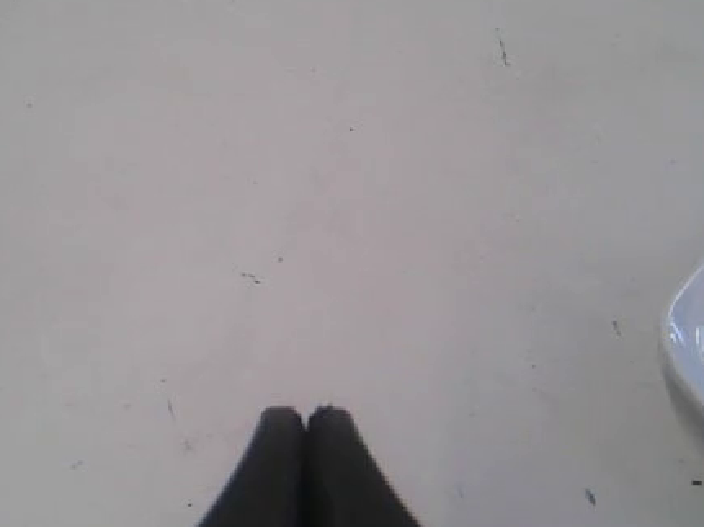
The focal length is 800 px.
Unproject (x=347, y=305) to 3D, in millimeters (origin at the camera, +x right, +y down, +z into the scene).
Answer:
(-2, 17, 323)

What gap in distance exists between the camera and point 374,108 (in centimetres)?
42.7

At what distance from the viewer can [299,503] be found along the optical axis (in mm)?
90

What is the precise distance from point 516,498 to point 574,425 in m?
0.038

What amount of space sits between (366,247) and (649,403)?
0.125 m

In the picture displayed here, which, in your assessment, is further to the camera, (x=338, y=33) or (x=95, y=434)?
(x=338, y=33)

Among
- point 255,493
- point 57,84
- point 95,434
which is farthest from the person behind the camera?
point 57,84

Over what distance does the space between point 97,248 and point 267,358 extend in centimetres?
9.5

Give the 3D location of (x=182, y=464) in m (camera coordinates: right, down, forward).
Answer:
(-0.057, 0.067, 0.267)

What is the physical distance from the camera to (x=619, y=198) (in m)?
0.385

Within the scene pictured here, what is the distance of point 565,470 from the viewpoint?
277 millimetres

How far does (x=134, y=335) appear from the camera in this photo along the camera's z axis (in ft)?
1.000

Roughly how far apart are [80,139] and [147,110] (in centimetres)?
4.0

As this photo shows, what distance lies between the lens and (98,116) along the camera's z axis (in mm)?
410

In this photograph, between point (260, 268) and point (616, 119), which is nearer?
point (260, 268)

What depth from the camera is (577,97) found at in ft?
1.464

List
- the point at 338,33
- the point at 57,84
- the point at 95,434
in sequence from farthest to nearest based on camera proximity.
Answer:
the point at 338,33 > the point at 57,84 > the point at 95,434

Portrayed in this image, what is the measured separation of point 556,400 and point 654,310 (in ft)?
0.218

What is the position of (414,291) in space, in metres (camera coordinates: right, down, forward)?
(0.025, 0.011, 0.332)

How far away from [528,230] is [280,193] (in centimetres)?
11.3

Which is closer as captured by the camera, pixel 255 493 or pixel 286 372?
pixel 255 493

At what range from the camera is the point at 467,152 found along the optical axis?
1.327 feet

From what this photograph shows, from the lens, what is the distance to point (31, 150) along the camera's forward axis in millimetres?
385
